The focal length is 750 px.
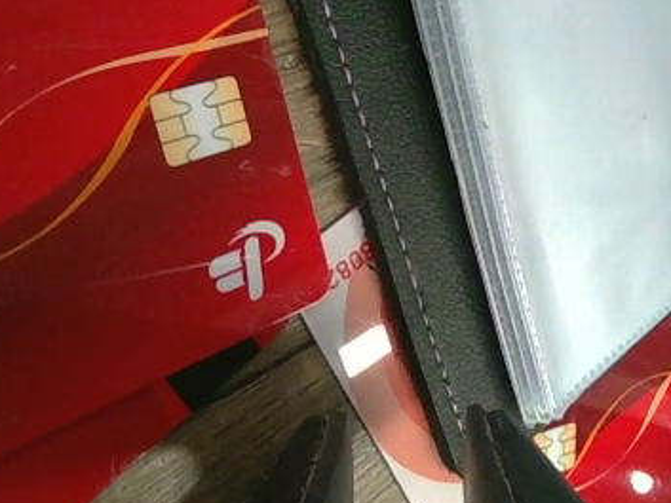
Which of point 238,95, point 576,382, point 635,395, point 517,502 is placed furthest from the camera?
point 635,395

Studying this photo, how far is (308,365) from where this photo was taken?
0.101 meters

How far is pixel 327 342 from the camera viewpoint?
0.102 m

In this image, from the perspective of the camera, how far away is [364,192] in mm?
100

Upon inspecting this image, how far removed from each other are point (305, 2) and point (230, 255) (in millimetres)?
32

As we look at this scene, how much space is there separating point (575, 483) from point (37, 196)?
0.334 feet

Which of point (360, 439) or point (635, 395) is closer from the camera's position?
point (360, 439)

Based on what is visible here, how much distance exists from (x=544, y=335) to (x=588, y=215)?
0.064ft

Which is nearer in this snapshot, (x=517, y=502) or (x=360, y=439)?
(x=517, y=502)

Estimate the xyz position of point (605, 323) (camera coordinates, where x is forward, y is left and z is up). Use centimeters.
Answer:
(11.5, -4.3, -1.1)

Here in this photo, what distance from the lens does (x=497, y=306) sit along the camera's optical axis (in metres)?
0.108

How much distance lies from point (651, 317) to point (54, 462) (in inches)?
3.60

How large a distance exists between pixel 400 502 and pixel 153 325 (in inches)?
1.91

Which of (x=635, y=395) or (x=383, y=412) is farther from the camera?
(x=635, y=395)

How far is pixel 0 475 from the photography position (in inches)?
3.24

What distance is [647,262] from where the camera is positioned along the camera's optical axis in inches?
4.72

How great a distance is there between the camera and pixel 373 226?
102 mm

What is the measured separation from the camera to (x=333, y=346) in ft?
0.337

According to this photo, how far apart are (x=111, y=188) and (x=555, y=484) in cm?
5.5

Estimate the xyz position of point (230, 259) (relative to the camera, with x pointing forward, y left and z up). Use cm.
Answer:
(9.2, 1.2, -0.1)

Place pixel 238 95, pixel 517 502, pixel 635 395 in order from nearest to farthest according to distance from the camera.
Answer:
pixel 517 502 < pixel 238 95 < pixel 635 395

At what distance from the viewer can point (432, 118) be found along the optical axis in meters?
0.102

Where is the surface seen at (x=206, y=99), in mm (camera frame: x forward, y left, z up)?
(87, 15, 18)
